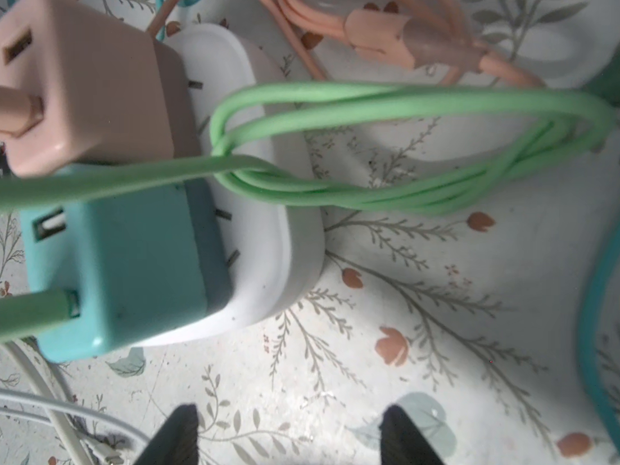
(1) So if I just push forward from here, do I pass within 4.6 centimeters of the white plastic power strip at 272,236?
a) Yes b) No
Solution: a
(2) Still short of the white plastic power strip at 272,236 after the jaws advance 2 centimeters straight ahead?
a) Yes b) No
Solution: a
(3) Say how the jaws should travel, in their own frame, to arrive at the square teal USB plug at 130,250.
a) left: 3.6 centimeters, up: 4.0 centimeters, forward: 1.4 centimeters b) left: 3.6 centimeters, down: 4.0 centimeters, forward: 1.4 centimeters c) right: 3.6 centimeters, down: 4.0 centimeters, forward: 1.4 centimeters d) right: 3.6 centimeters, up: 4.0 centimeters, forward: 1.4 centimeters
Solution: a
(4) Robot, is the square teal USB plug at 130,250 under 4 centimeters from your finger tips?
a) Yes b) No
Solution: b
